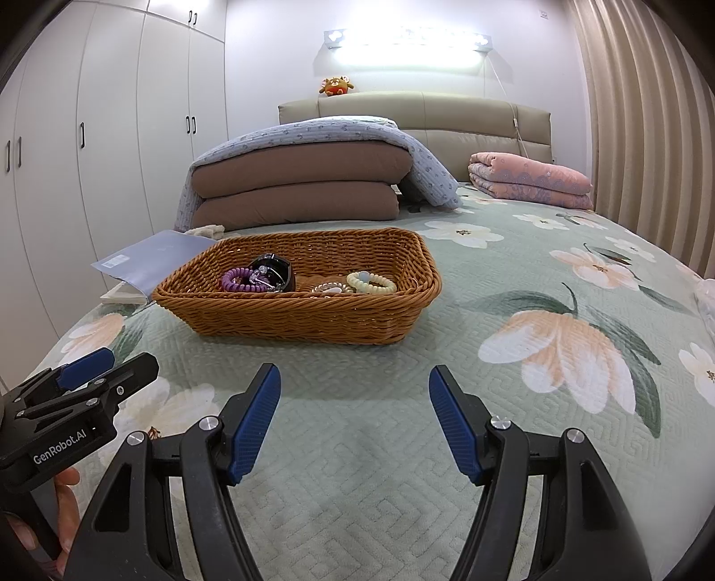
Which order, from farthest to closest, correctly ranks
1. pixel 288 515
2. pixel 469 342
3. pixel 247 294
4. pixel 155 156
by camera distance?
pixel 155 156 > pixel 469 342 > pixel 247 294 > pixel 288 515

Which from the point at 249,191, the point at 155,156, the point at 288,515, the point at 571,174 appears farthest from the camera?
the point at 155,156

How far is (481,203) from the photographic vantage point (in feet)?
2.995

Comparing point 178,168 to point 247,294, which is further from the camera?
point 178,168

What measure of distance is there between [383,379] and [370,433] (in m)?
0.052

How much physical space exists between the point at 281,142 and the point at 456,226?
0.497m

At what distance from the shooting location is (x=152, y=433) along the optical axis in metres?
0.154

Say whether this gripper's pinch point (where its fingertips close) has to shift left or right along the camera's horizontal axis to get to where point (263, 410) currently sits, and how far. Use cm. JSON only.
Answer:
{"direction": "left", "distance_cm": 3.6}

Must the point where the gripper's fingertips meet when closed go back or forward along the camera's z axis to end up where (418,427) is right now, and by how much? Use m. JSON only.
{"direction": "forward", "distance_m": 0.037}

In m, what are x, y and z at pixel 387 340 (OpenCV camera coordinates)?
(0.028, 0.038, 0.242)

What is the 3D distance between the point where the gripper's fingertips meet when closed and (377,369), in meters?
0.096

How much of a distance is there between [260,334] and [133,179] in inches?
54.58

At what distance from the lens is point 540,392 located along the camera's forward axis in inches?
6.83

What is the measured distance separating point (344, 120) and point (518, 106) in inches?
60.96

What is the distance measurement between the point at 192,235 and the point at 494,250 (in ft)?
2.138

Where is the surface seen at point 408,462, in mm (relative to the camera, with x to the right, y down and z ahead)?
(32, 100, 144)

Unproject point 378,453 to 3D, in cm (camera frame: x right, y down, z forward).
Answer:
(1.4, 9.7, 15.1)

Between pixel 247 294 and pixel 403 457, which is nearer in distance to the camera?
pixel 403 457

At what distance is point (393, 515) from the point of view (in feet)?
0.372

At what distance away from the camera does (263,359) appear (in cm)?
23.4

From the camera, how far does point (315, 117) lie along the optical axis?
1.469 m

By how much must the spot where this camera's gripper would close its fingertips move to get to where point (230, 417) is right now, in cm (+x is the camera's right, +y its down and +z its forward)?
(-4.2, 0.3, -5.2)

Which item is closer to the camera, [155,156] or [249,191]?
[249,191]

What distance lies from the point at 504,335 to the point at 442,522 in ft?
0.613

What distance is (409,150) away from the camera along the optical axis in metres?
0.633

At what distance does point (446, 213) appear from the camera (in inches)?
28.83

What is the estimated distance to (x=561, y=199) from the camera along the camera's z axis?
0.992m
